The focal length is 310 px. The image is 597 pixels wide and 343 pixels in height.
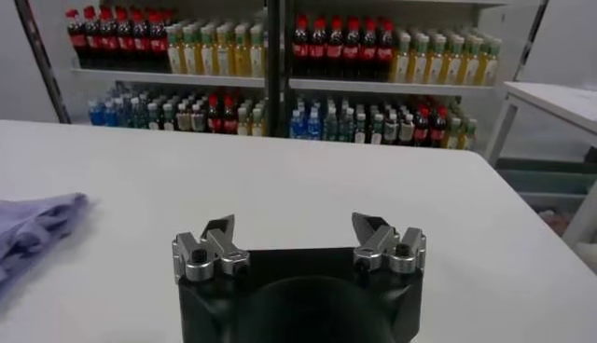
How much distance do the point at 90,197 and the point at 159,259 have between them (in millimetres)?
181

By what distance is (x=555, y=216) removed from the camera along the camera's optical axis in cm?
133.4

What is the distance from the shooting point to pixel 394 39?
4.321 ft

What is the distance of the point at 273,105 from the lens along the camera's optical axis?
4.330 feet

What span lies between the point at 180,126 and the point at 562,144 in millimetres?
2423

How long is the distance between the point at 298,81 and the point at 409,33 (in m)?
0.534

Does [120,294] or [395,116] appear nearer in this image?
[120,294]

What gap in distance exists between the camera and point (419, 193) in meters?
0.469

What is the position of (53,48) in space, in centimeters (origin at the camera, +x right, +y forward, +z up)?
(-105.7, 130.7, 53.9)

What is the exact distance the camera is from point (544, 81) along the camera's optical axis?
1855mm

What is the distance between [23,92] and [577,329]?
2.922m

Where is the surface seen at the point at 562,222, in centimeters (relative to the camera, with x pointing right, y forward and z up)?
(111.1, 130.3, -19.9)

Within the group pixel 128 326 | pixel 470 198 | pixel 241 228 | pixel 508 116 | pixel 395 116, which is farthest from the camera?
pixel 395 116

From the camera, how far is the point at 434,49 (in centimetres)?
127.6

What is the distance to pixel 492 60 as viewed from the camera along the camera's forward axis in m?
1.274

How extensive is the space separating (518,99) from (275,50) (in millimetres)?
907

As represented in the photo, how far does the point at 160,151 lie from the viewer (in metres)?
0.559

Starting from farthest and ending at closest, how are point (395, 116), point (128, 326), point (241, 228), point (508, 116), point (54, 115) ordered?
point (54, 115)
point (395, 116)
point (508, 116)
point (241, 228)
point (128, 326)

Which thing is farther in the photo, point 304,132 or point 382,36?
point 304,132

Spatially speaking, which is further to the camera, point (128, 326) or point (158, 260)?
point (158, 260)

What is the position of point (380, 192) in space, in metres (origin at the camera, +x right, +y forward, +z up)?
(0.119, 0.468, -0.026)

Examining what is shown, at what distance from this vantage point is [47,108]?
2158mm

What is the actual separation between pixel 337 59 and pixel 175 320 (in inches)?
49.00
